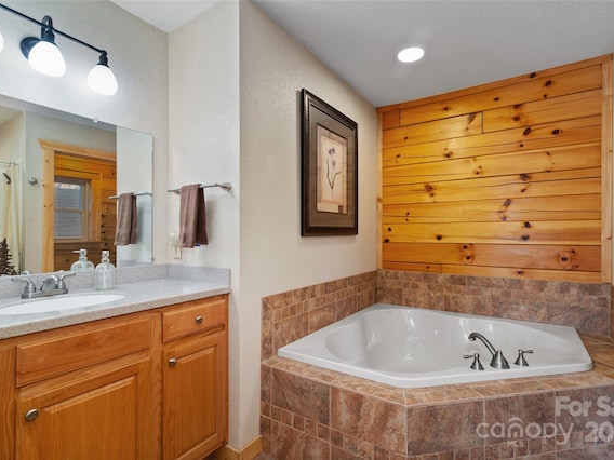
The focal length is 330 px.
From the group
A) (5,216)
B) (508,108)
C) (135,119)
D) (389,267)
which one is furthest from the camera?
(389,267)

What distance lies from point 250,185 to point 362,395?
1.18 m

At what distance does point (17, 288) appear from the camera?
1503 mm

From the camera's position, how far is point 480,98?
2606mm

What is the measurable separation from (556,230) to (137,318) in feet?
8.85

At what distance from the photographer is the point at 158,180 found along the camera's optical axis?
2.06m

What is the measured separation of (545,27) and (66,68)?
8.62ft

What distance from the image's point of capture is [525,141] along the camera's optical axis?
242cm

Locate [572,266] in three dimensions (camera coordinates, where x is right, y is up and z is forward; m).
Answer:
(1.90, -0.26, 2.26)

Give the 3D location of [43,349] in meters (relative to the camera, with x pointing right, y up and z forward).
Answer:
(-0.84, -0.38, 1.09)

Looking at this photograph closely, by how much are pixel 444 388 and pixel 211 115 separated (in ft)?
6.05

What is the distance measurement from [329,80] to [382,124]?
0.88m

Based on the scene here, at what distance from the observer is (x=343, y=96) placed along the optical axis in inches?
102

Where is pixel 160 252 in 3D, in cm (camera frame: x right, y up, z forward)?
(-89, -14, 204)

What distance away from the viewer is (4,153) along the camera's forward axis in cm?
150

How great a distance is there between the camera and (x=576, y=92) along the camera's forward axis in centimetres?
224

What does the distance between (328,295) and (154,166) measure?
4.69ft

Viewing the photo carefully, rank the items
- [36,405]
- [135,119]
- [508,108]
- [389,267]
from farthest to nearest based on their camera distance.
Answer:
[389,267] → [508,108] → [135,119] → [36,405]

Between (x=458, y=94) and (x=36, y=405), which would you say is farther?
(x=458, y=94)

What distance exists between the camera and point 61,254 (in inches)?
66.0

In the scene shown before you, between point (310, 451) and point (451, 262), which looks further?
point (451, 262)

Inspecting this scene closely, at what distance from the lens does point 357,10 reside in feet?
5.86
